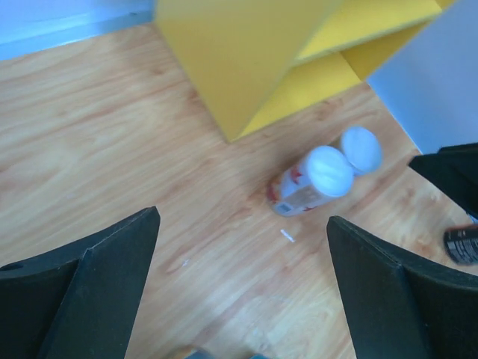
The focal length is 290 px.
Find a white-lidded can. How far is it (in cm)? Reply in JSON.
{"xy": [321, 179], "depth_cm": 34.2}
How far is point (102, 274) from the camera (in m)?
0.092
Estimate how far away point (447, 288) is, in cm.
6.2
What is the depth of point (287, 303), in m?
0.406
